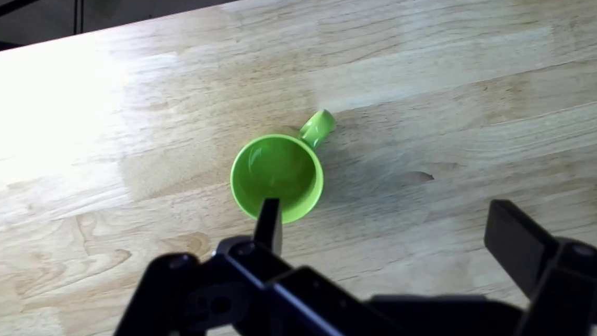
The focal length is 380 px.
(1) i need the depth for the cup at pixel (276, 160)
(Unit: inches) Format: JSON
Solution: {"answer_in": 17.3}
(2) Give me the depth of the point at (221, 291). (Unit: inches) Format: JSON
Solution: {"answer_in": 4.5}
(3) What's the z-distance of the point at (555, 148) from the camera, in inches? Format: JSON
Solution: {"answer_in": 17.6}
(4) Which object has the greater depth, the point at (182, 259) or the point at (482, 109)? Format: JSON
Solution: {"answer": "point at (482, 109)"}
